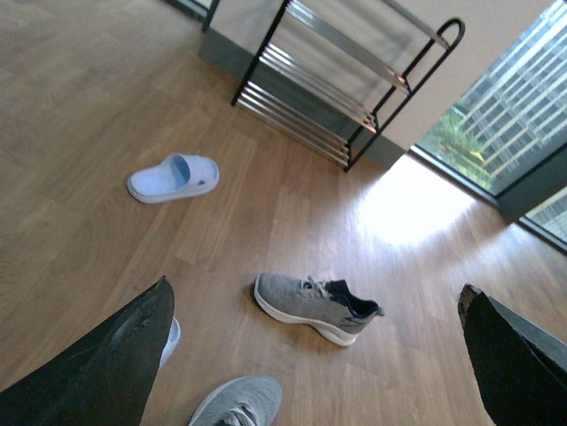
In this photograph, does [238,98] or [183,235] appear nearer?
[183,235]

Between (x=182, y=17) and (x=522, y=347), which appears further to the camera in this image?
(x=182, y=17)

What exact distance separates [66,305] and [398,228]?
959 millimetres

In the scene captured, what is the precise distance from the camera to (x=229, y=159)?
943mm

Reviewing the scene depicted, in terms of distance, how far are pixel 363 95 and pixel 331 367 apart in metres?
1.000

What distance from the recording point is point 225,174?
89.4 centimetres

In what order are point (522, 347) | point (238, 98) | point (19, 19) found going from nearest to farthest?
point (522, 347)
point (19, 19)
point (238, 98)

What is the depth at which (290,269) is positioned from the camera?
2.644 ft

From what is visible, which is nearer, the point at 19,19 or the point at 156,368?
the point at 156,368

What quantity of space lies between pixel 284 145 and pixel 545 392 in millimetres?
1110

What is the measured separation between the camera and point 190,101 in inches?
40.57

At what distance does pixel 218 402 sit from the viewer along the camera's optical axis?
0.533m

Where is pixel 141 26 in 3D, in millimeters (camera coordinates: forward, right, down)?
(1173, -475, -641)

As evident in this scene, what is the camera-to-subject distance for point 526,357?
0.241 feet

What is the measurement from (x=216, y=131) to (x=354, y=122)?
2.074 ft

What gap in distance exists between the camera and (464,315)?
95 mm

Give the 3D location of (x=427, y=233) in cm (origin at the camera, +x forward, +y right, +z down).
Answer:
(125.3, 51.2, 5.6)

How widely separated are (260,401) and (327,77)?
3.580ft

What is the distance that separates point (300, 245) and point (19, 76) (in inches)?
28.79

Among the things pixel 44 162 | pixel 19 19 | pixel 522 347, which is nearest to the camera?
pixel 522 347

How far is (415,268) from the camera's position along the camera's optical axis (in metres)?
1.064

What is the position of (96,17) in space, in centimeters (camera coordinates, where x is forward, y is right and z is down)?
(107.3, -57.4, -61.4)

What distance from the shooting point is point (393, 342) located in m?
0.827
